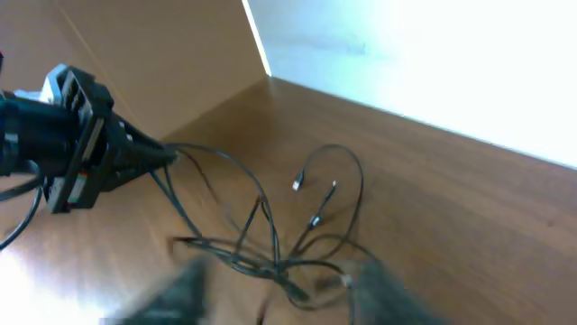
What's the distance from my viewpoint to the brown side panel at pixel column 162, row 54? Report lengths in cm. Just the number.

72.6

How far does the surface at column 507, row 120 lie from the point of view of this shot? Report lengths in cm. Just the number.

44.8

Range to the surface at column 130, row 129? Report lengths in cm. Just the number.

27.5

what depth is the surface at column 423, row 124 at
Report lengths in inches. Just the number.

22.2

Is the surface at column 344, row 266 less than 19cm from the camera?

nope

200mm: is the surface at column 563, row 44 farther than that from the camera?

yep

